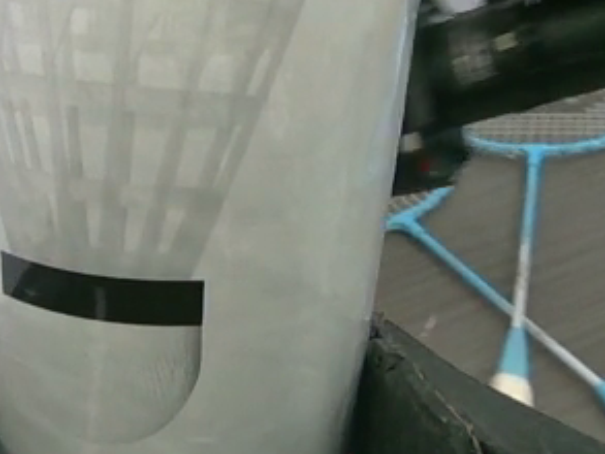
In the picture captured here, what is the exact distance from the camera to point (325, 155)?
9.4 centimetres

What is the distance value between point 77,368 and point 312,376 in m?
0.030

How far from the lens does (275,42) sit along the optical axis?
85 millimetres

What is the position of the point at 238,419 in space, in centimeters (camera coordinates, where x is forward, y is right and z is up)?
(10.2, -0.8, -2.4)

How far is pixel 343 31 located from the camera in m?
0.089

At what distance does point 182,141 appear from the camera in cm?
8.6

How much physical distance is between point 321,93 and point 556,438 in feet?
0.146

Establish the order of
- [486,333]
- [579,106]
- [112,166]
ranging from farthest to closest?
1. [579,106]
2. [486,333]
3. [112,166]

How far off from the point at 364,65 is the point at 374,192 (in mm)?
18

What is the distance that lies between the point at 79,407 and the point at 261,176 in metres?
0.038

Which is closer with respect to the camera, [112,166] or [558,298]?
[112,166]

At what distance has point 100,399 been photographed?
98mm

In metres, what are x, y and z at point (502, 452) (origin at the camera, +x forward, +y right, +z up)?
(0.084, 0.019, -0.022)

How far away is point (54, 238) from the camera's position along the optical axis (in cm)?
9.1

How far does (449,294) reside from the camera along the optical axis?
0.608 m

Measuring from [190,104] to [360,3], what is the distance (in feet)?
0.071

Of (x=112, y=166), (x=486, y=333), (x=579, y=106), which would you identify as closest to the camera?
(x=112, y=166)

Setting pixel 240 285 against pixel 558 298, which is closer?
pixel 240 285

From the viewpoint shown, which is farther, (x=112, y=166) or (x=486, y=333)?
(x=486, y=333)

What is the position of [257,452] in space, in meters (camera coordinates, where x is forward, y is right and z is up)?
(0.106, -0.006, -0.029)

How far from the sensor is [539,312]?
583 mm

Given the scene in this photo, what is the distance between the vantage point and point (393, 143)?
4.19 inches

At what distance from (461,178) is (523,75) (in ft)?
0.999
